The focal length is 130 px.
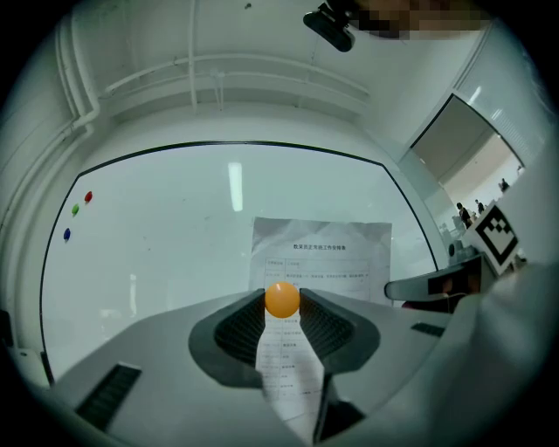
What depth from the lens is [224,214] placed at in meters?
0.201

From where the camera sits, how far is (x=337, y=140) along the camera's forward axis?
3.670 feet

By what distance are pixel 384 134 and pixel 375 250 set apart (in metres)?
2.070

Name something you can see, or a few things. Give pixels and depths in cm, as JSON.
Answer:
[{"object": "round orange magnet", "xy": [281, 299], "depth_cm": 10.0}]

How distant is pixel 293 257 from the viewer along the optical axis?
0.190 m

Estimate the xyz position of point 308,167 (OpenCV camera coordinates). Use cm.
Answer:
(6.8, -14.0, 30.5)

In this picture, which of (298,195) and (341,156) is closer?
(298,195)

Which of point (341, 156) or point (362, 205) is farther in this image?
point (341, 156)

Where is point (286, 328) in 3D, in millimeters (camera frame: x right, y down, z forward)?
(6, 136, 144)

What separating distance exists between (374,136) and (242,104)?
150.7 centimetres

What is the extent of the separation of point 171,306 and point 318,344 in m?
0.177

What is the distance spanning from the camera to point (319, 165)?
320 millimetres

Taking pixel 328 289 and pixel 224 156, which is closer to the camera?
pixel 328 289

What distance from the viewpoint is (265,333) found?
0.138 m

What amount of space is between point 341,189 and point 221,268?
0.296 m

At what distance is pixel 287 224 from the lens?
21.5 cm

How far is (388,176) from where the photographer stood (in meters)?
0.417

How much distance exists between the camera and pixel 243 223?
7.90 inches
